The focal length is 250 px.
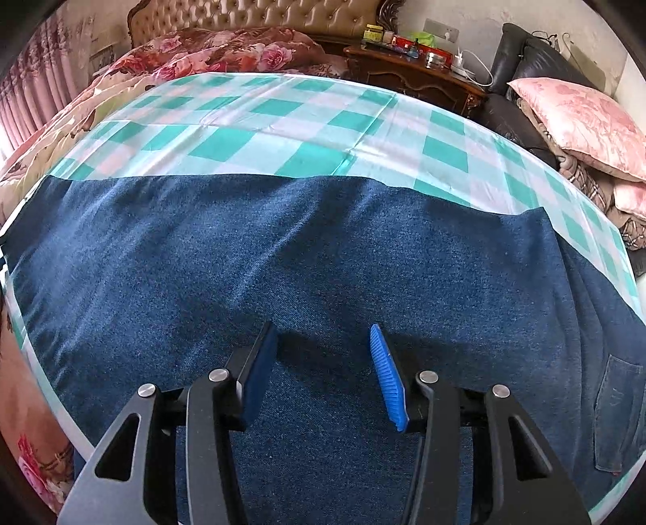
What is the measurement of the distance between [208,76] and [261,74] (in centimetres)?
14.1

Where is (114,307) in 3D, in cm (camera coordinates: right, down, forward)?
(-14.1, 2.6, 12.1)

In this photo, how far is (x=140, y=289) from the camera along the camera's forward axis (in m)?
0.13

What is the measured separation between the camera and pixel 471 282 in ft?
0.46

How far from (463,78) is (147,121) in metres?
1.10

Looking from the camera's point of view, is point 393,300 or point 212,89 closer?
point 393,300

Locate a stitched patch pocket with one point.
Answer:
(617, 411)

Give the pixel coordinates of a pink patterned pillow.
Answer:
(577, 121)

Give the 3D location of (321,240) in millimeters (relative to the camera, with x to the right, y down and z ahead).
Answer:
(-2, -17, 153)

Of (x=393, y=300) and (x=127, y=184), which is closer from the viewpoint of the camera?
(x=393, y=300)

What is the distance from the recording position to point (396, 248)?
149 millimetres

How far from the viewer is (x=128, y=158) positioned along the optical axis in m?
0.22

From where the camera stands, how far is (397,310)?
13.2 cm

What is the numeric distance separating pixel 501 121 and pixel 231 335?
0.79m

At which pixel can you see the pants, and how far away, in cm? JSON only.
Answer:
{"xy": [283, 258], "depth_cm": 14.5}

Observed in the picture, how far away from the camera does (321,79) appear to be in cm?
35.7

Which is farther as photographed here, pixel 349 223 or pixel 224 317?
pixel 349 223

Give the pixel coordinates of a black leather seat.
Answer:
[520,60]

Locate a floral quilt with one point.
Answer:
(225, 53)

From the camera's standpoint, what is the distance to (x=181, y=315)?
0.405 feet

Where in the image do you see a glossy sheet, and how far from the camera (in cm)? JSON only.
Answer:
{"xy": [283, 121], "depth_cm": 25.3}

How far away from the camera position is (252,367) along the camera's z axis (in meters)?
0.08

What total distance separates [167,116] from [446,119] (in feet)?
1.45
